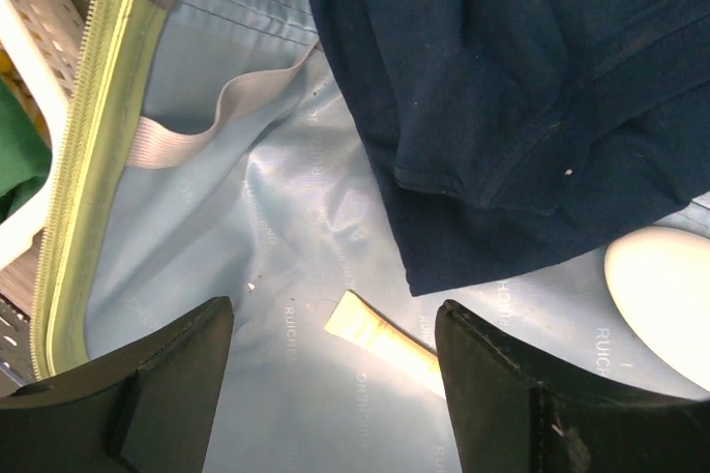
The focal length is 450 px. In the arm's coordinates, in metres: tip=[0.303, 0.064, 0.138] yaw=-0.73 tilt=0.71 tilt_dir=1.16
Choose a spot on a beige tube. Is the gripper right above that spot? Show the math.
Beige tube: at (355, 323)
Going straight down, the gripper lands at: (381, 250)
Offset right in the image ≈ -0.018 m
Offset up in the image ≈ -0.049 m
Image right, in the arm's axes = (cos(yaw), sin(yaw)) = (cos(-0.73), sin(-0.73)) = (0.745, -0.667)
Image up, in the arm's axes = (-sin(yaw), cos(yaw)) = (0.667, 0.745)
Move = offset right · image right + offset up · image up = -0.018 · (0.745, -0.667) + (-0.049) · (0.667, 0.745) = (-0.046, -0.024) m
New position = tip + move = (0.303, 0.064) + (-0.046, -0.024) = (0.257, 0.040) m
Length of the move = √((-0.046)² + (-0.024)²) = 0.052 m
Lined up (within 0.02 m)? 0.052 ≥ 0.02, so no
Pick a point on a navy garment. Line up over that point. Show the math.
Navy garment: at (556, 114)
Going straight down, the gripper lands at: (381, 250)
Offset right in the image ≈ 0.076 m
Offset up in the image ≈ 0.067 m
Image right, in the arm's axes = (cos(yaw), sin(yaw)) = (cos(-0.73), sin(-0.73)) = (0.745, -0.667)
Image up, in the arm's axes = (-sin(yaw), cos(yaw)) = (0.667, 0.745)
Move = offset right · image right + offset up · image up = 0.076 · (0.745, -0.667) + 0.067 · (0.667, 0.745) = (0.101, -0.001) m
New position = tip + move = (0.303, 0.064) + (0.101, -0.001) = (0.404, 0.063) m
Length of the move = √(0.101² + (-0.001)²) = 0.101 m
Lined up already (within 0.02 m)? 0.101 ≥ 0.02, so no
